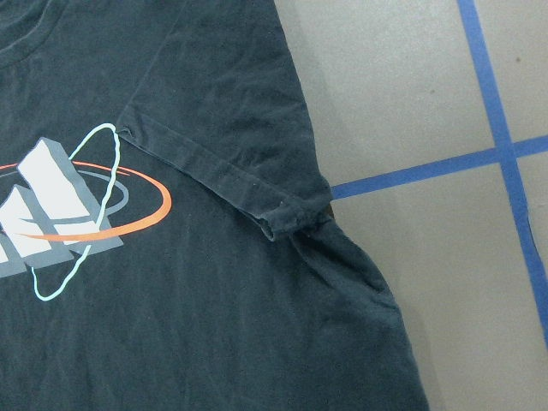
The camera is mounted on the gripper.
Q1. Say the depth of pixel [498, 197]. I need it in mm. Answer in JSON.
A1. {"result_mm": 257}

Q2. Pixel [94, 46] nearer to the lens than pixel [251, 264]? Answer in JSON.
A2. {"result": false}

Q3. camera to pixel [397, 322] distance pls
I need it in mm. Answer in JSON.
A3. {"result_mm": 259}

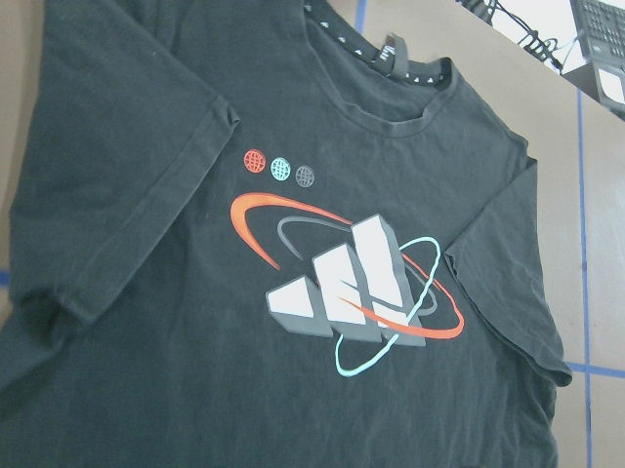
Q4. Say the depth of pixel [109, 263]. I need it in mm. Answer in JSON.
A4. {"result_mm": 275}

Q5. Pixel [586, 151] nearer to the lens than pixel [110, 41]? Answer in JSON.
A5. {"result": false}

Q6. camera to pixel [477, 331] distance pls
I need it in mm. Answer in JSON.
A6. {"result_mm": 464}

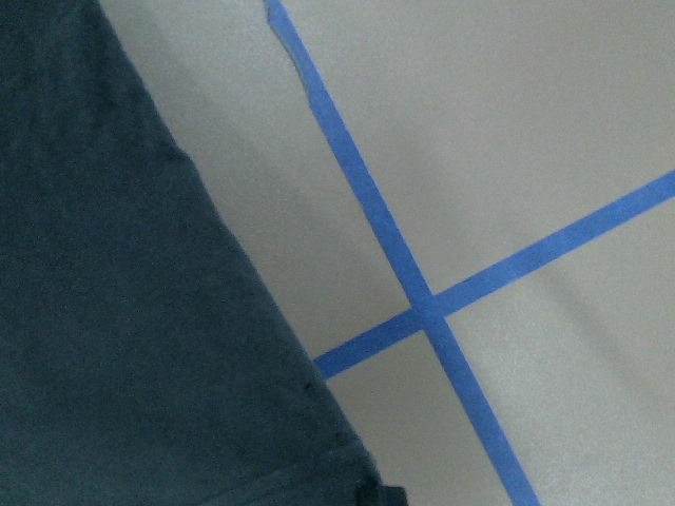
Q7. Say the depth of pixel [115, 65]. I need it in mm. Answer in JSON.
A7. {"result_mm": 202}

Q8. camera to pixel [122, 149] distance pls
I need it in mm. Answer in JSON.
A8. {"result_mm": 198}

